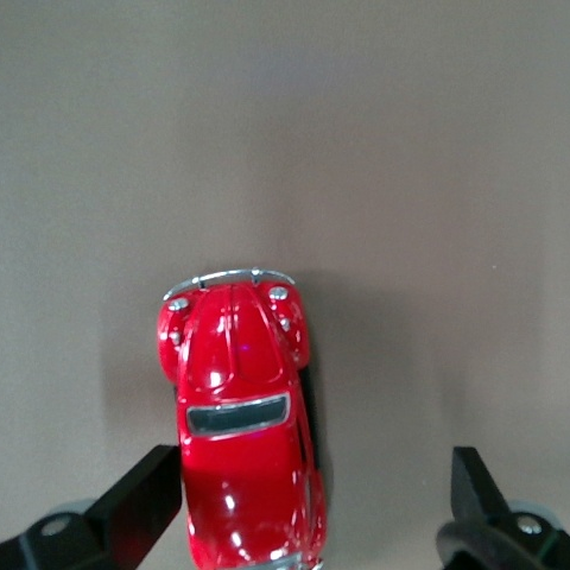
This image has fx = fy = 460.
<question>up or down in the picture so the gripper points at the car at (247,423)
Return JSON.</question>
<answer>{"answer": "up"}</answer>
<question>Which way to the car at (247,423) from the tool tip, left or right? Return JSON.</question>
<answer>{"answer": "left"}</answer>
